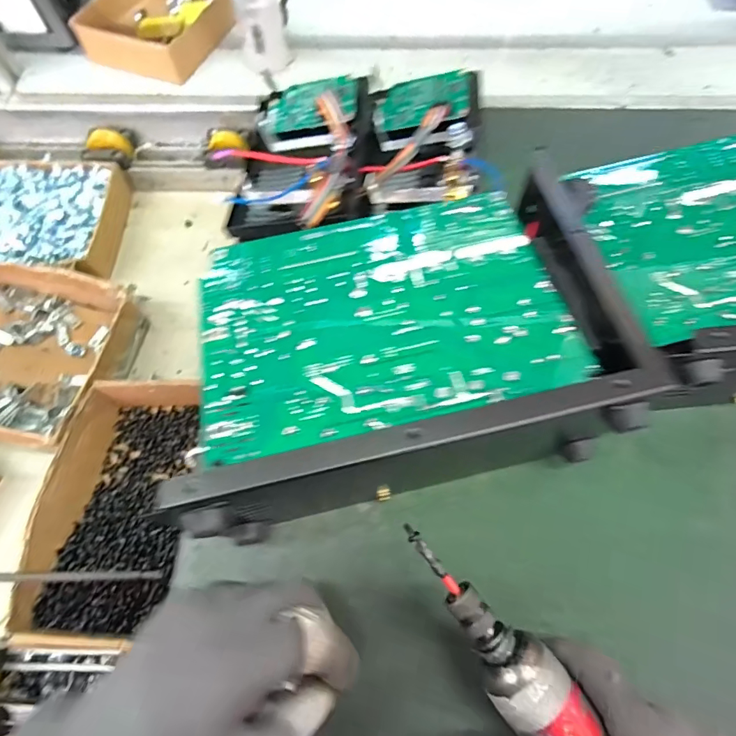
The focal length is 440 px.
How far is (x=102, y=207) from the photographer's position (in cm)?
51.3

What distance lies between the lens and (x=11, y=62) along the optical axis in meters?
0.532

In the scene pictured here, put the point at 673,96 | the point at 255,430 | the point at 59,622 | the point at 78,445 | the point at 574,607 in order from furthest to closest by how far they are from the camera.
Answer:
1. the point at 673,96
2. the point at 78,445
3. the point at 59,622
4. the point at 574,607
5. the point at 255,430

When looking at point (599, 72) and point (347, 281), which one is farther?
point (599, 72)

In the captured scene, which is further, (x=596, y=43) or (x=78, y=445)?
(x=596, y=43)

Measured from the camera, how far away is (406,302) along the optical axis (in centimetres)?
28.9

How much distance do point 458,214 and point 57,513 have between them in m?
0.423

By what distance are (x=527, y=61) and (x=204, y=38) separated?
0.400 m

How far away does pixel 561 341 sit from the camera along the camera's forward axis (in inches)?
10.50

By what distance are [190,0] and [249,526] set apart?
0.672m

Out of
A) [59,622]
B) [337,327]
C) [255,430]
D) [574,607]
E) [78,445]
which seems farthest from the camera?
[78,445]

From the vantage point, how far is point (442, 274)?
0.298 meters

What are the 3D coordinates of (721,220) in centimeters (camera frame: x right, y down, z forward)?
(28.4, -11.8, 34.9)

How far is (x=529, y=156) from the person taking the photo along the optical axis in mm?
548

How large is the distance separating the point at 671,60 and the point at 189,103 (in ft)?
1.981

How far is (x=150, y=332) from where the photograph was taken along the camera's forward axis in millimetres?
505

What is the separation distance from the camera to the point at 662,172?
1.230ft

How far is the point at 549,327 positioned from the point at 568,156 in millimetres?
377

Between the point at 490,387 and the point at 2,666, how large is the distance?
41.9 centimetres

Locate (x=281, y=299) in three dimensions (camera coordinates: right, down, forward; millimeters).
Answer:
(-57, -46, 296)

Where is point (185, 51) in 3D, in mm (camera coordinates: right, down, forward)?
(-214, -373, 523)

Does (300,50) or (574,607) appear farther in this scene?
(300,50)

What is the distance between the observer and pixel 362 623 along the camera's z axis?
30.6 cm
